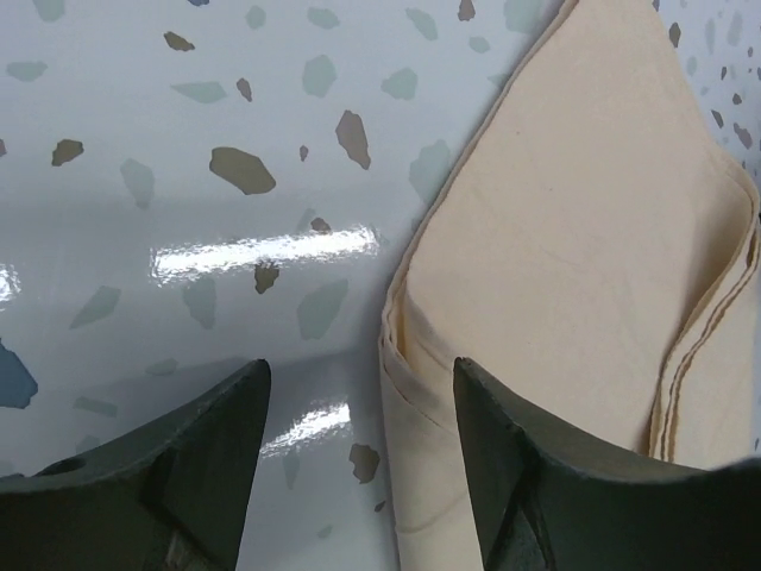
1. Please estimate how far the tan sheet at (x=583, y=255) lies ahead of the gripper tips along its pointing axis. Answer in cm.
8.2 cm.
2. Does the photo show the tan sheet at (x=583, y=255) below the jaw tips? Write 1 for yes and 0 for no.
0.
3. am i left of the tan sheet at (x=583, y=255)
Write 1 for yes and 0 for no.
1
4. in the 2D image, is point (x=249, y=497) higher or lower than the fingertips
Lower.
